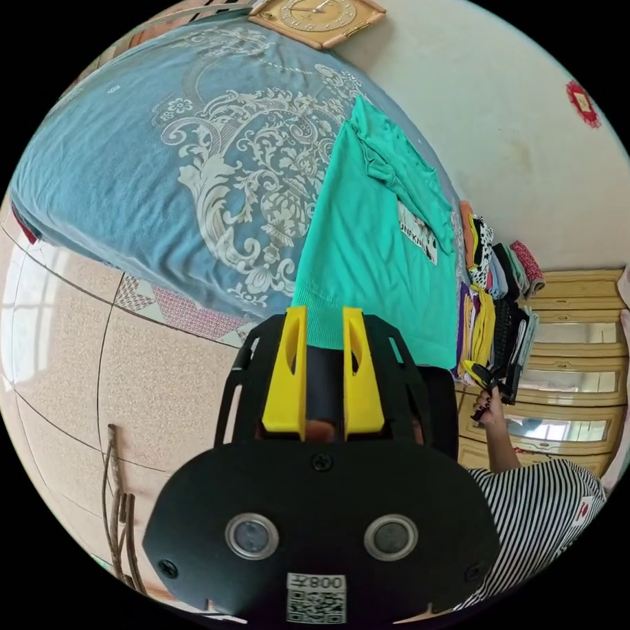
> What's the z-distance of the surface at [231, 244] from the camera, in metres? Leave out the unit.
0.202
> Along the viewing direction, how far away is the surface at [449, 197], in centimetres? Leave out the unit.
74.2
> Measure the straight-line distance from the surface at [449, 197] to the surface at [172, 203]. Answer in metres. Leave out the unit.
1.150
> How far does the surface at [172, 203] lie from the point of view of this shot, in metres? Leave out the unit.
0.160
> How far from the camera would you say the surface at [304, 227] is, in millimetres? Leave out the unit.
261
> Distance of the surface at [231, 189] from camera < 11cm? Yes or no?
No
